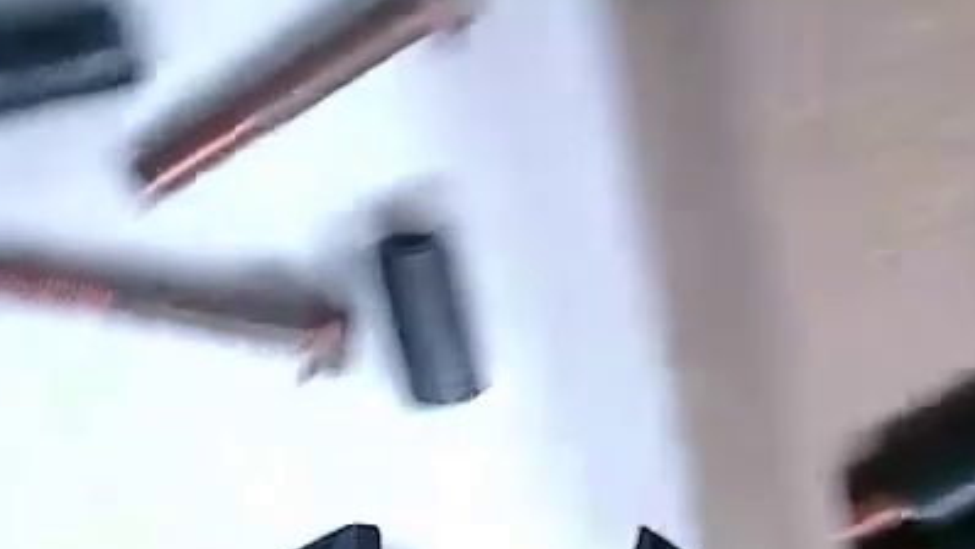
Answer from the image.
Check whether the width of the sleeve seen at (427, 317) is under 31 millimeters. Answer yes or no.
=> Yes
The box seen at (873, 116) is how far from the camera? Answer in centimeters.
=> 23.2 centimeters
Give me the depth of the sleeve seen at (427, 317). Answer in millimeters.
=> 215 millimeters
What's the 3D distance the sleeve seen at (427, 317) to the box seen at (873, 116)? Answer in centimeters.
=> 10.4 centimeters
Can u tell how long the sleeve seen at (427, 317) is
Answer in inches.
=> 1.4 inches
